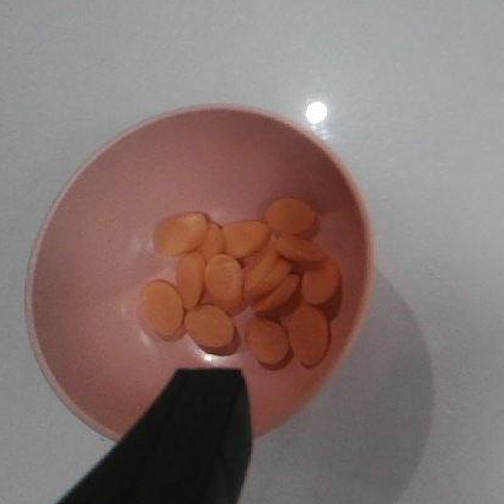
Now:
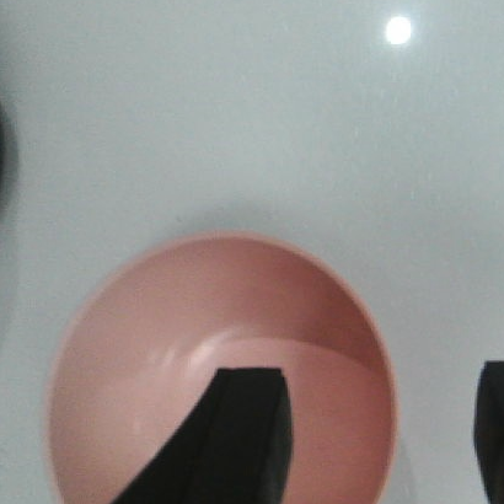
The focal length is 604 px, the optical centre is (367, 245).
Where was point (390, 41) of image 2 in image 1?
out of view
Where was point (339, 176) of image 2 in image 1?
[234, 75]
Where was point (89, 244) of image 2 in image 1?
[13, 200]
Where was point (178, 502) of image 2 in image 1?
on the gripper
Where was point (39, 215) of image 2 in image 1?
out of view
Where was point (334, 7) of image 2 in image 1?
out of view
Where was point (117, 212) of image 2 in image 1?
[34, 165]
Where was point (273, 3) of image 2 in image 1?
out of view
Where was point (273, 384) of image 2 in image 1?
on the gripper
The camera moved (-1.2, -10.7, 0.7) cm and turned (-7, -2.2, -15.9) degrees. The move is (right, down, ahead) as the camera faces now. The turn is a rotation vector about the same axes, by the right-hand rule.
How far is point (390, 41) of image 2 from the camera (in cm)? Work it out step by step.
In image 1: out of view, so can't triangulate
Depth ≈ 31.2 cm
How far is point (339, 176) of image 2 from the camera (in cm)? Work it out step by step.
In image 1: (234, 75)
Lens distortion: small
With the camera's turn undone = (234, 75) rotated by (7, 2.2, 15.9) degrees = (316, -34)
Disparity in y = -34 − 176 = -210 px
Pixels from centre = -34 − 245 = -279 px
Depth = (focal length × move down − pixels from centre × move ahead) ÷ disparity = (604 × (-10.7) − (-279) × 0.7) ÷ (-210) = (-6462.8 − (-195.3)) ÷ (-210) = -6267.5 ÷ (-210) = 29.8 cm
